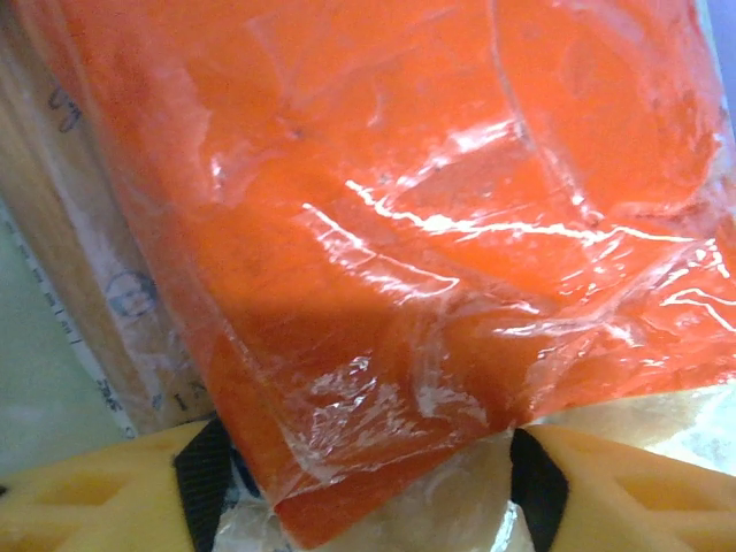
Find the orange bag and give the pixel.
column 344, row 138
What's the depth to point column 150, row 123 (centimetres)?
I'd estimate 7.7 centimetres.
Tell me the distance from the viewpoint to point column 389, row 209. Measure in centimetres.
Around 8.4 centimetres.
